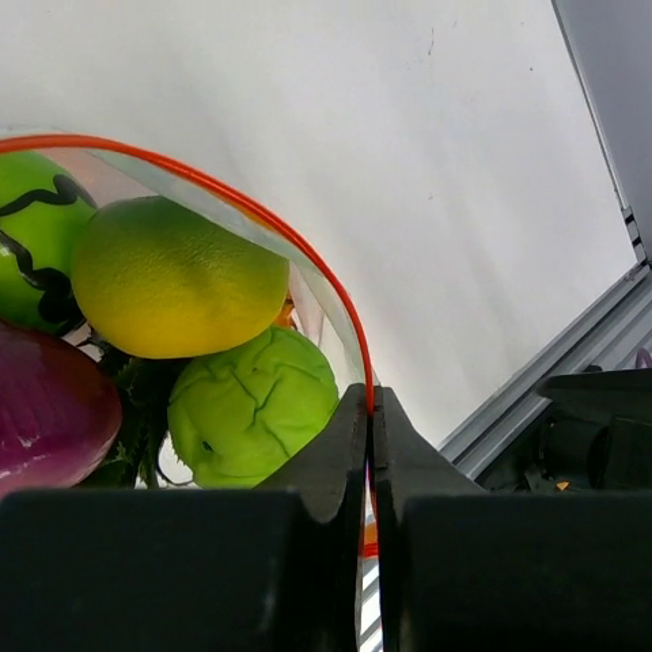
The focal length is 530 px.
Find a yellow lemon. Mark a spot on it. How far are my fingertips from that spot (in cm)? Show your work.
Where the fingertips would meet: at (374, 399), depth ≈ 14.9 cm
Yellow lemon: at (169, 285), depth ≈ 17.0 cm
Forward = object depth − fingertip depth = 17.0 − 14.9 = 2.1 cm
Right of the fingertips ≈ -6.7 cm
Down from the fingertips ≈ -3.4 cm
Straight-line distance = √(forward² + right² + down²) = √(2.1² + (-6.7)² + (-3.4)²) = 7.8 cm
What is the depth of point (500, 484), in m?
0.49
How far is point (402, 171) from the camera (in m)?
0.43
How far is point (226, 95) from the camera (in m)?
0.36
